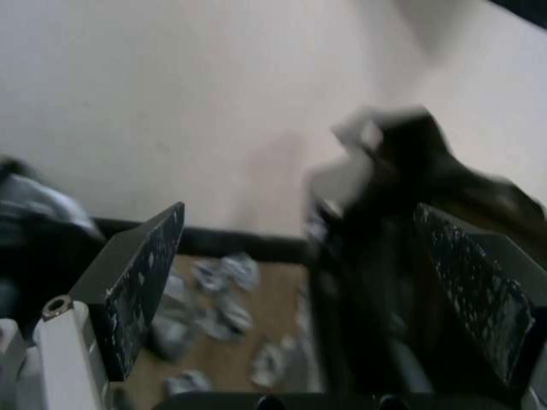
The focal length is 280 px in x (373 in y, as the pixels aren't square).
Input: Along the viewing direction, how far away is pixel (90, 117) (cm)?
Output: 32.5cm.
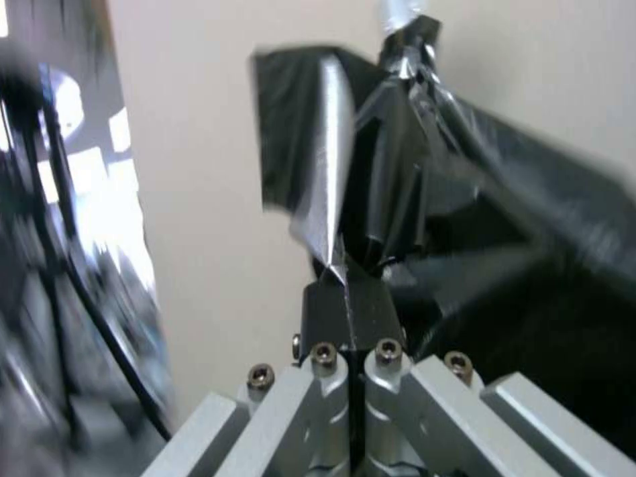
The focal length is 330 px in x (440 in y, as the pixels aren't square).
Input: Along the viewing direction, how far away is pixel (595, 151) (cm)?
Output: 24.2cm.
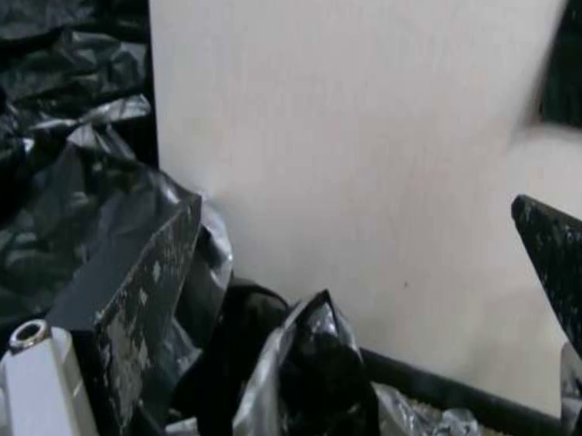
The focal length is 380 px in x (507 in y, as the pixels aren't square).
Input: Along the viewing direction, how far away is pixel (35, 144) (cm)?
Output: 39.0cm.
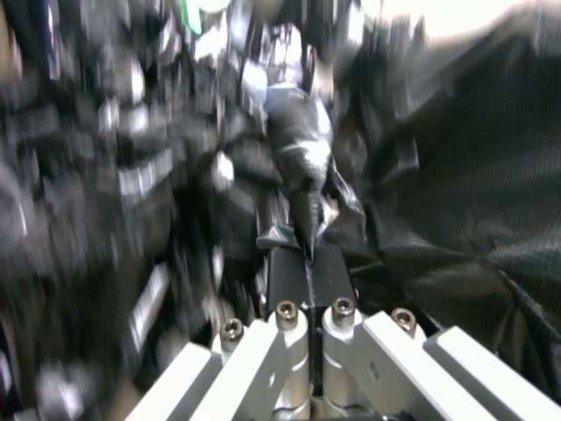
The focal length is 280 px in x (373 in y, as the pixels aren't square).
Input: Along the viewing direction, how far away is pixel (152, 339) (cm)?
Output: 40.5cm.
